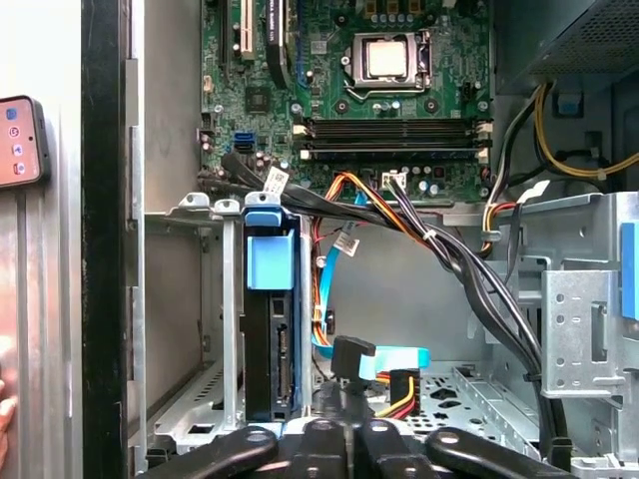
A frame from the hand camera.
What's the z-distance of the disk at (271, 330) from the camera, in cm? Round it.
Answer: about 20 centimeters
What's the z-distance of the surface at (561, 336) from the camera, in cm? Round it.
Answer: about 18 centimeters
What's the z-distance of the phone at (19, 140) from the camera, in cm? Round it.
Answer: about 34 centimeters
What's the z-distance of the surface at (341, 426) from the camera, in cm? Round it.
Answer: about 12 centimeters
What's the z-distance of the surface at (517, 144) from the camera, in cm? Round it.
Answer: about 33 centimeters
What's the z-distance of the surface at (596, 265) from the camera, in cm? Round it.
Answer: about 20 centimeters
